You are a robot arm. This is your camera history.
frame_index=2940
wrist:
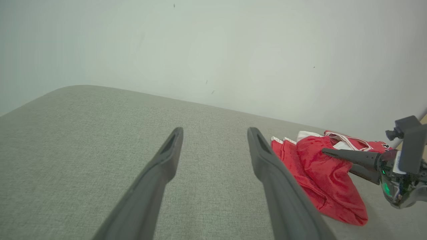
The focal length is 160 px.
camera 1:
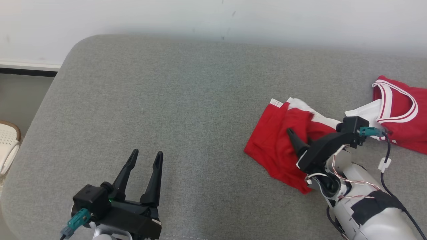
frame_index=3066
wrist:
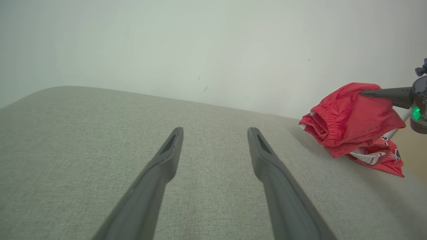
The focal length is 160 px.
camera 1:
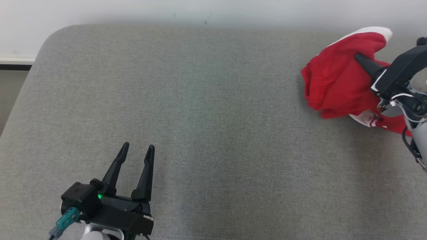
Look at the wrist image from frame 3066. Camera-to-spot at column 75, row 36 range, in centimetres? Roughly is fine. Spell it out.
Forty-three centimetres
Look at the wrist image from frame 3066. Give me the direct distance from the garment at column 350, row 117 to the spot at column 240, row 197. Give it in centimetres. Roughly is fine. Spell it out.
Twenty-nine centimetres
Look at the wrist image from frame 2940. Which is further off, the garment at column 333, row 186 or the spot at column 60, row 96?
The spot at column 60, row 96
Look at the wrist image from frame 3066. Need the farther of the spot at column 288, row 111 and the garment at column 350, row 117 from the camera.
The spot at column 288, row 111
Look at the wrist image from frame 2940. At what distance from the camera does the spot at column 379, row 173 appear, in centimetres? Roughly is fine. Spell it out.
Twenty-three centimetres
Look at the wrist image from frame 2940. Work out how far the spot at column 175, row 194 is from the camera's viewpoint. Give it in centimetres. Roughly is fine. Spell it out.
Twenty-two centimetres
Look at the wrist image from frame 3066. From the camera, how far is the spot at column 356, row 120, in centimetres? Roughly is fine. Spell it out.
Thirty-two centimetres
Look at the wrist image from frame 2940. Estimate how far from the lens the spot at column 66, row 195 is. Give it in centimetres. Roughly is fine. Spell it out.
Eighteen centimetres
